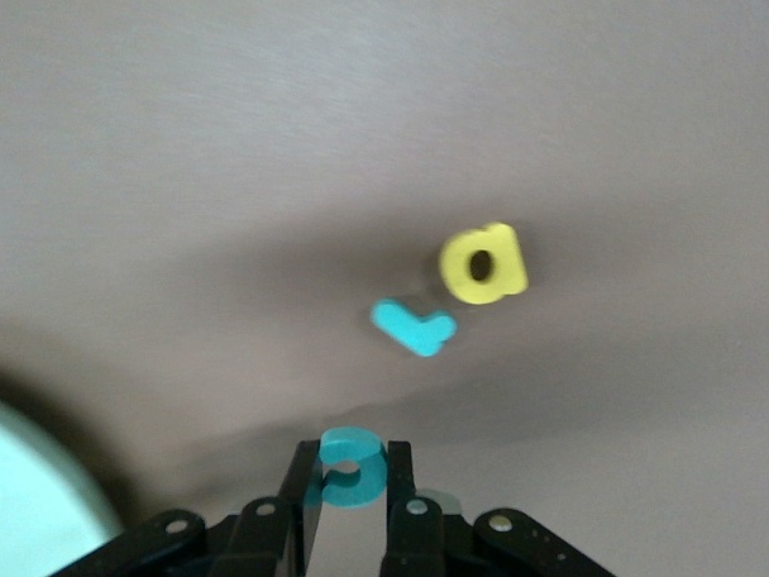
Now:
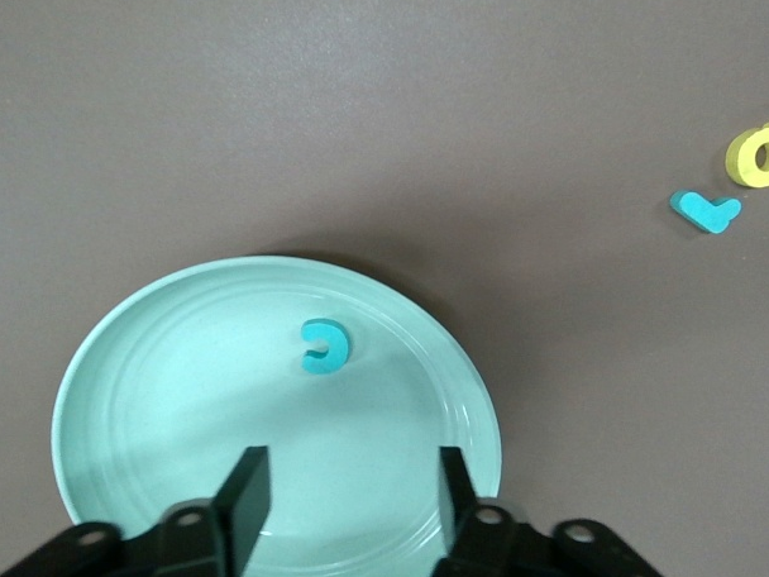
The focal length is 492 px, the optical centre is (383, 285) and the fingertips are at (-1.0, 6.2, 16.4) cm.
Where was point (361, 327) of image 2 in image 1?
out of view
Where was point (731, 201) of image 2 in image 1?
[442, 319]
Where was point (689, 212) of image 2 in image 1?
[390, 328]
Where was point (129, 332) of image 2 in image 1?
out of view
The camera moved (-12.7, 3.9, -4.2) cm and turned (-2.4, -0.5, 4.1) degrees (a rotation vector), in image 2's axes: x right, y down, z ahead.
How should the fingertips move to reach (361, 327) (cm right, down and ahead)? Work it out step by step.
Same point in image 1: out of view, so can't triangulate
Depth by eye: about 21.9 cm
Right of the camera = (x - centre x) * depth / focal length = (361 - 383) * 21.9 / 492 = -1.0 cm
Down from the camera = (y - centre y) * depth / focal length = (327 - 285) * 21.9 / 492 = 1.9 cm
From the fingertips = (right, down, depth) - fingertips = (-1.0, 1.9, 21.9) - (-1.0, 6.2, 16.4) = (0.0, -4.3, 5.5) cm
Is that point where the fingertips would close? no
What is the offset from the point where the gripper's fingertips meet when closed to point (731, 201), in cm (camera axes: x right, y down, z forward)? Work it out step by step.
Same point in image 1: (442, 319)
Lens distortion: small
With the camera's turn undone = (442, 319) rotated by (2.4, 0.5, -4.1) degrees = (448, 294)
Parallax in x = 448 - 731 = -283 px
Pixels from centre = 448 - 383 = 65 px
Depth = (focal length * move right - pixels from centre * move ahead) / parallax = (492 * (-12.7) - 65 * (-4.2)) / (-283) = (-6248.4 - (-273)) / (-283) = -5975.4 / (-283) = 21.1 cm
Right of the camera: about 15.1 cm
Down from the camera: about -3.6 cm
From the fingertips = (right, down, depth) - fingertips = (15.1, -3.6, 21.1) - (-1.0, 6.2, 16.4) = (16.1, -9.8, 4.7) cm
Is that point where the fingertips would close? no
